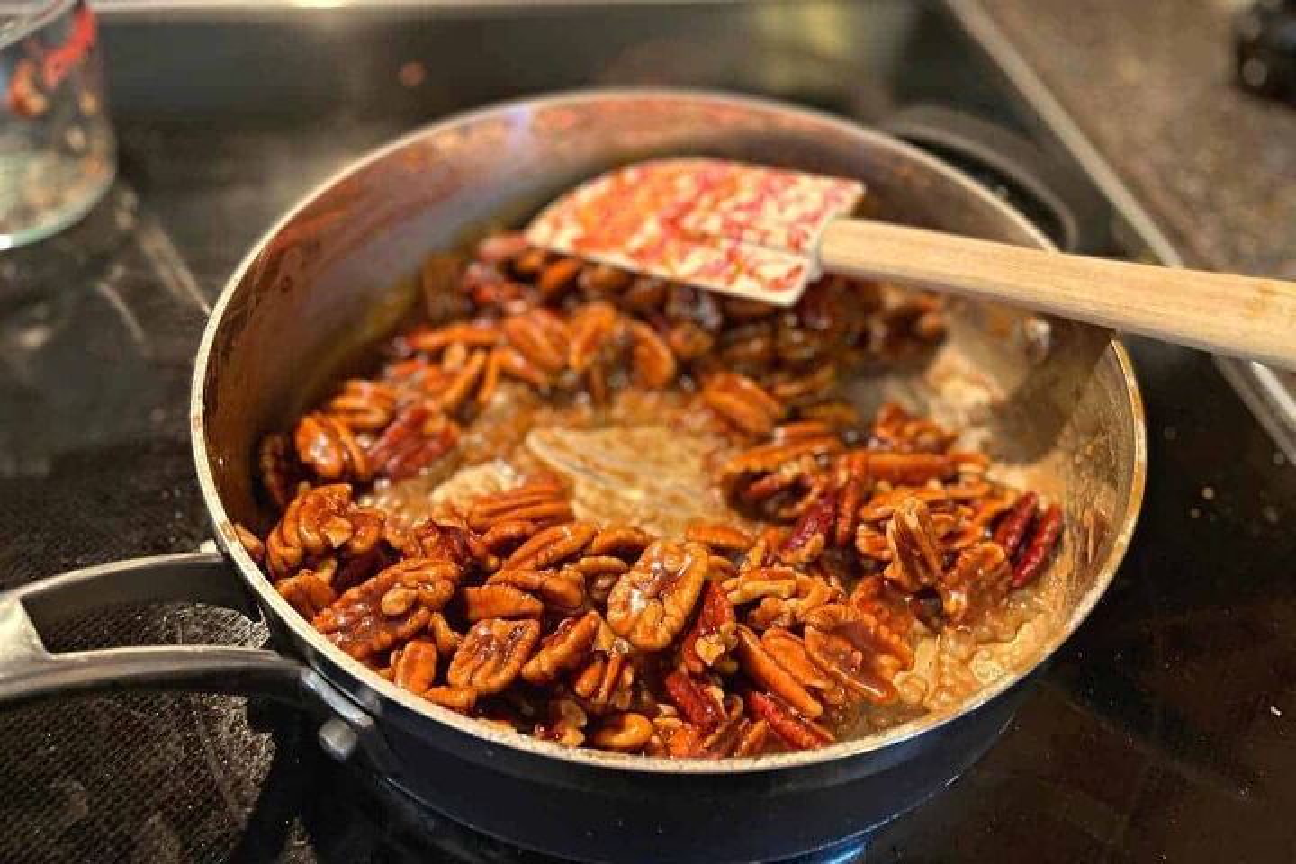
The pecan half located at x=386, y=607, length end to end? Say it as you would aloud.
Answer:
thirty-five millimetres
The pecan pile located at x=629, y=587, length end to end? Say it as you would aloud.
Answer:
two hundred fourteen millimetres
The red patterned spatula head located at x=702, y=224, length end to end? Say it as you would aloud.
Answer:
ninety-eight millimetres
